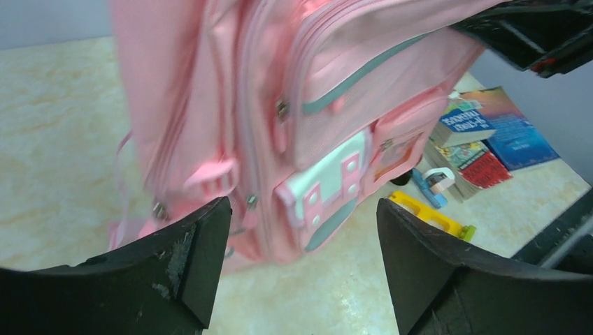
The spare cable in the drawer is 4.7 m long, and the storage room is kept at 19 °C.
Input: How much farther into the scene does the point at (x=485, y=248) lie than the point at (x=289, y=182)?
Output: ~240 millimeters
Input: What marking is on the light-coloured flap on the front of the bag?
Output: Pink squares with dots
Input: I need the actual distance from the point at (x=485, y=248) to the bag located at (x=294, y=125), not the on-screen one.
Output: ~465 millimeters
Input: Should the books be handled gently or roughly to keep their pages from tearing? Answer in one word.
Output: Gently
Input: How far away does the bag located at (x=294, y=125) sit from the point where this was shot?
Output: ~203 millimeters
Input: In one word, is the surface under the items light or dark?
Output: Light
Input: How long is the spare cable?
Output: 4.7 m
